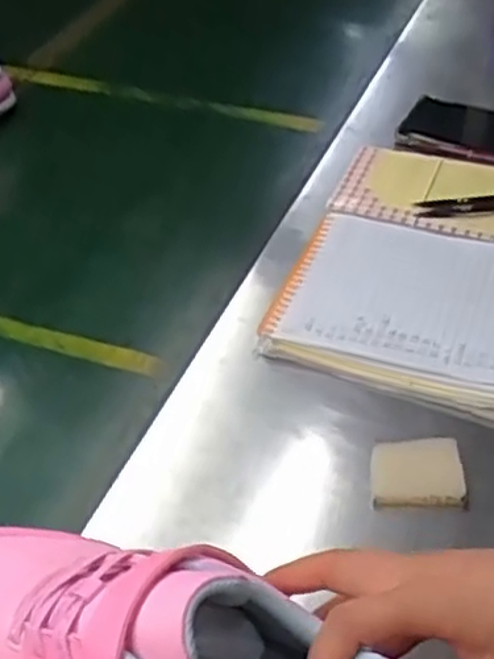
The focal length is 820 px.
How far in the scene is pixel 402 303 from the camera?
0.58 meters

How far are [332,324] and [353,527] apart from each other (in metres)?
0.15

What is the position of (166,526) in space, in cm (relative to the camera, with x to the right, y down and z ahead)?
(-4.7, 11.5, 47.4)

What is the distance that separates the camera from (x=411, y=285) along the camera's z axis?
59.3 cm

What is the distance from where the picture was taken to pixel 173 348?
62.8 centimetres

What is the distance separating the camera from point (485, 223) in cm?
63.1

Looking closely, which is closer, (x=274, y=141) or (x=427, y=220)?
(x=427, y=220)

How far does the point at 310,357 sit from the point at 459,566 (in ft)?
0.78

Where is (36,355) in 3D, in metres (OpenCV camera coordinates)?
(-0.154, 0.020, 0.613)

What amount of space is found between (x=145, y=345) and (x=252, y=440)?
0.474 ft

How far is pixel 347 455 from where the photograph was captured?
494mm

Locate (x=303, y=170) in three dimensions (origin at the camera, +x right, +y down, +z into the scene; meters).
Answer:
(0.053, -0.144, 0.761)

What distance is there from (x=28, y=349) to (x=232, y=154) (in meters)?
0.30

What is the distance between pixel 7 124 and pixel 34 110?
3.1 cm

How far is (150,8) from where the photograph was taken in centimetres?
122.2

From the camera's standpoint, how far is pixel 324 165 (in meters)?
0.74

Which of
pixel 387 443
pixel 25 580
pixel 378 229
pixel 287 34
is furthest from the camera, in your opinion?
pixel 287 34

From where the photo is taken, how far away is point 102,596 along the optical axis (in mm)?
331

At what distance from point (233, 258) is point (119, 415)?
0.20m

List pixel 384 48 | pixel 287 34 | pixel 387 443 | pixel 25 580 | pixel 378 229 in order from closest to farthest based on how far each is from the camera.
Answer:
pixel 25 580, pixel 387 443, pixel 378 229, pixel 384 48, pixel 287 34

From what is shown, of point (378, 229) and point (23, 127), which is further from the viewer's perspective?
point (23, 127)

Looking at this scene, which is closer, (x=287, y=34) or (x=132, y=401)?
(x=132, y=401)

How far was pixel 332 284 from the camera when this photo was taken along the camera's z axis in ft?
1.93
